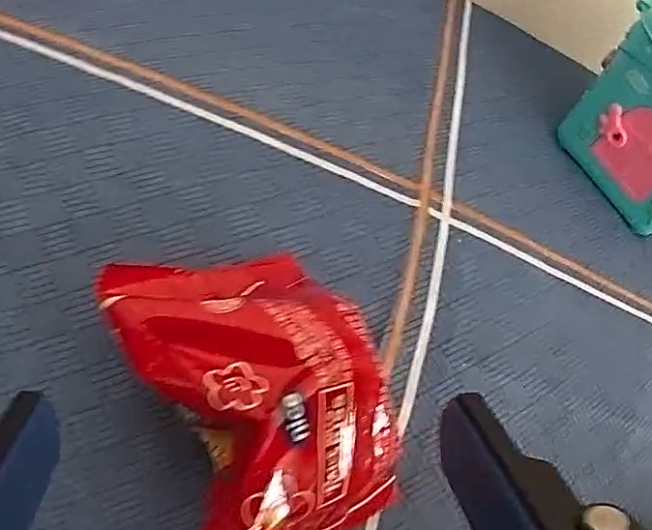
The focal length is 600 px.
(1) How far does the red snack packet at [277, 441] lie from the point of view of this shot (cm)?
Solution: 11.3 cm.
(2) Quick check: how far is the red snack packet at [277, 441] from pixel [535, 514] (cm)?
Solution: 5.3 cm.
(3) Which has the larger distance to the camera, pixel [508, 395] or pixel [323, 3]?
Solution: Pixel [323, 3].
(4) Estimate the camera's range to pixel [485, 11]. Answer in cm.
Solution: 29.9 cm.
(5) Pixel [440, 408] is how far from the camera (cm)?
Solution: 17.6 cm.
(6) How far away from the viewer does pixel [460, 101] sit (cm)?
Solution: 24.8 cm.
